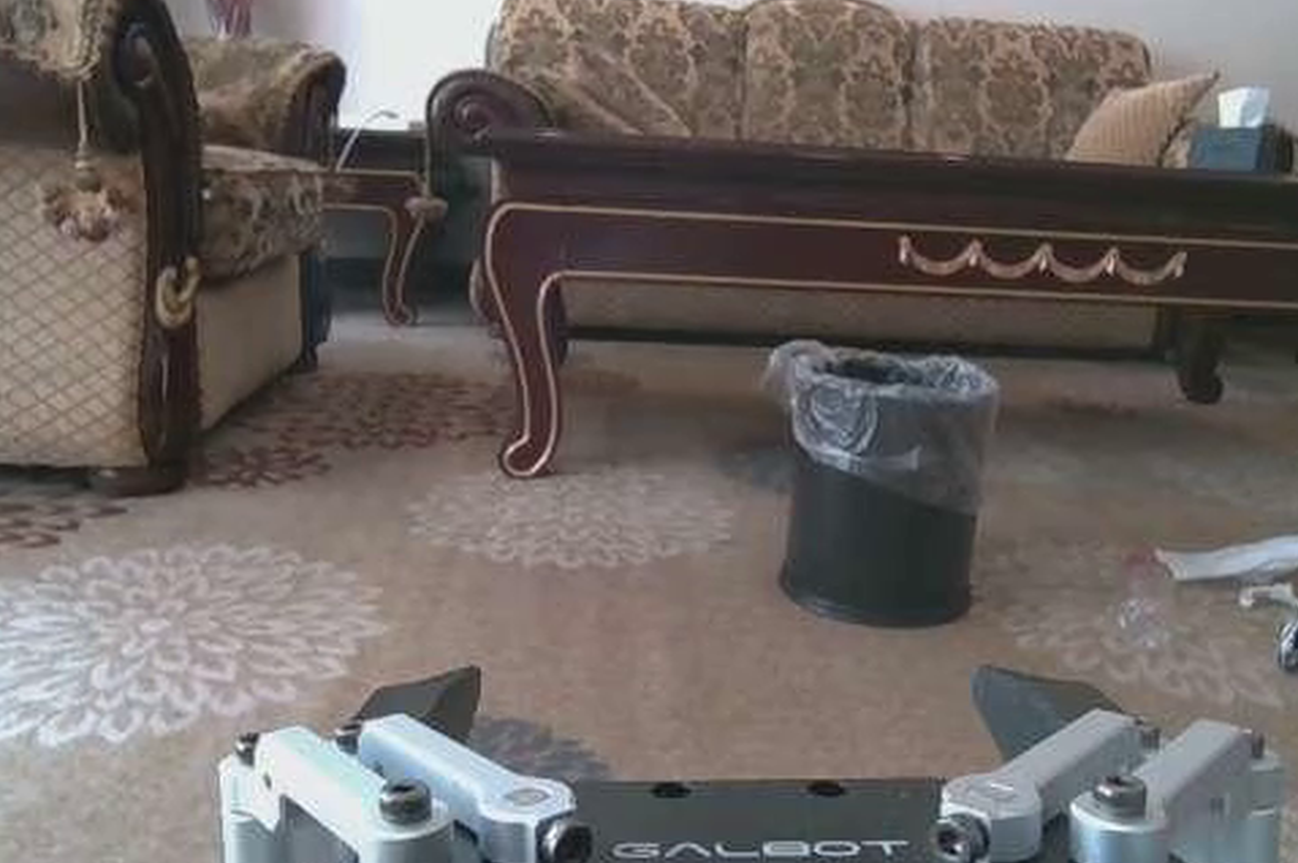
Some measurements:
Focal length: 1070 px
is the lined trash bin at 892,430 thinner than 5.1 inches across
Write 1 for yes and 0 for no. 0
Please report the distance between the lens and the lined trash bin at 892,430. 111.4 centimetres from the camera.
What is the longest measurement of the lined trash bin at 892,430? Estimated 31.9 centimetres.
